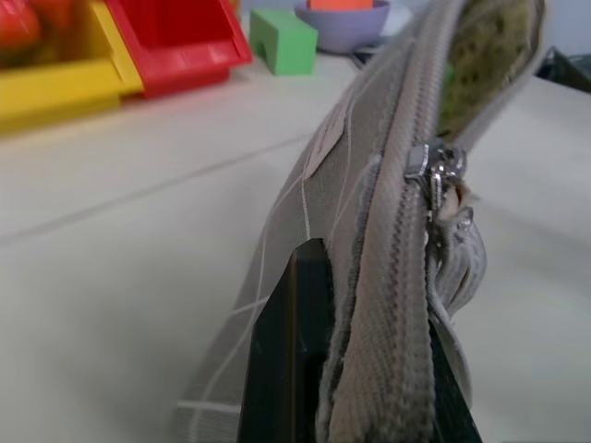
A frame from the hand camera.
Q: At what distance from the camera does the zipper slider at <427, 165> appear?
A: approximately 2.7 in
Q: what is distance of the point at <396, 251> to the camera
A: approximately 2.4 in
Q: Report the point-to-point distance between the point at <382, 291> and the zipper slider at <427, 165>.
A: approximately 1.0 in
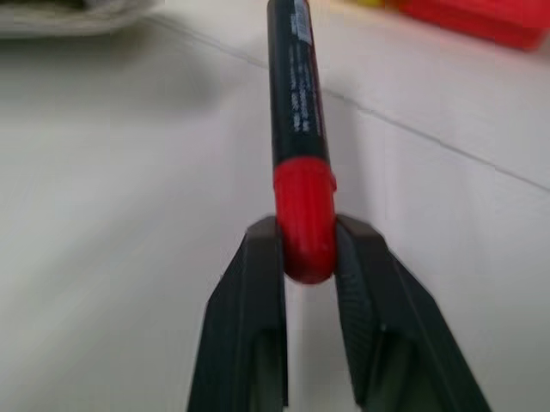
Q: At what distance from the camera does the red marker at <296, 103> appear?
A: approximately 4.3 in
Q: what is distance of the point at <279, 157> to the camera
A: approximately 4.1 in
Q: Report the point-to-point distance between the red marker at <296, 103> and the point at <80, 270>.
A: approximately 3.7 in
